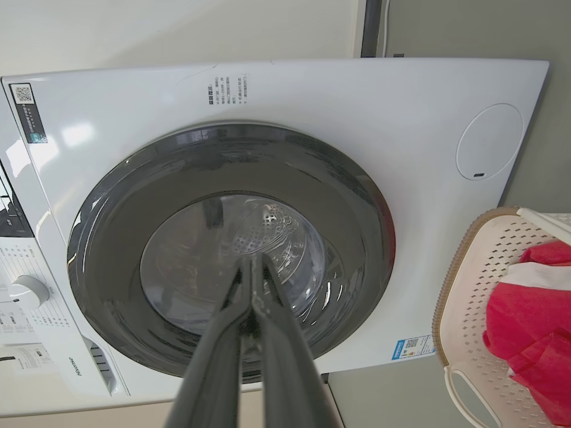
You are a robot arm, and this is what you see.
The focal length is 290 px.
1. At what distance from the camera does point (429,299) appear? Reply in plain English.
The distance from the camera to point (429,299) is 68cm.
2. At what distance from the camera does point (347,302) appear? Reply in plain English.
The distance from the camera to point (347,302) is 56cm.
3. At what distance from the camera does point (214,259) appear? Reply in plain English.
The distance from the camera to point (214,259) is 53cm.
